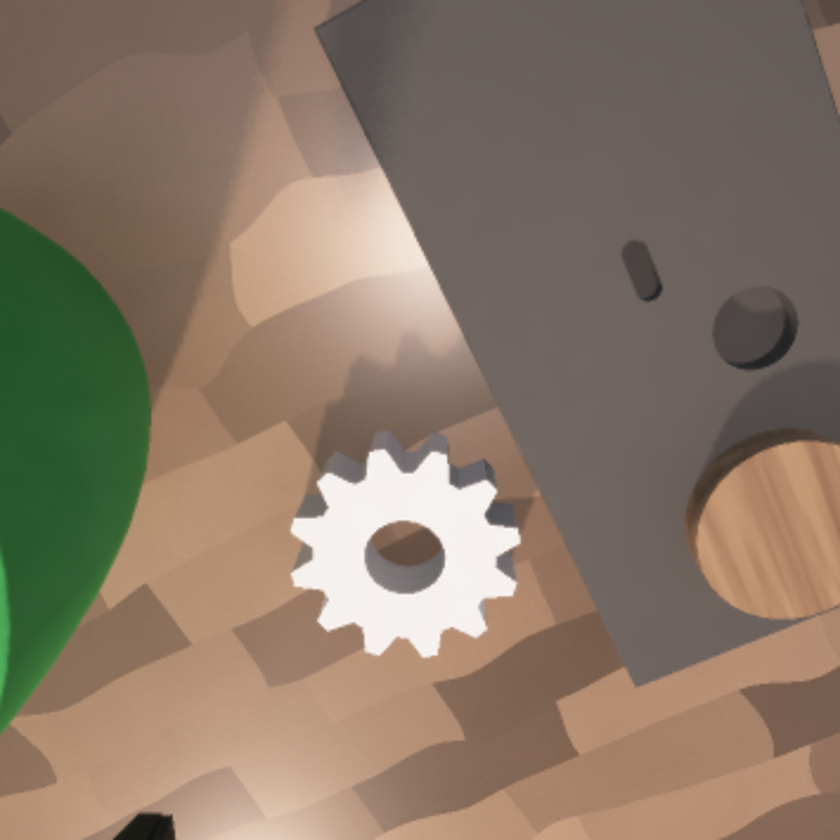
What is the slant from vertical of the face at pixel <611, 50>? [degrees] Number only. 90
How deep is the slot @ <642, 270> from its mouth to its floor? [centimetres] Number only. 0.4
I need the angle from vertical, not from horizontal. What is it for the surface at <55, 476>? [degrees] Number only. 2
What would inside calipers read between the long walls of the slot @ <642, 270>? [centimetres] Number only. 0.4
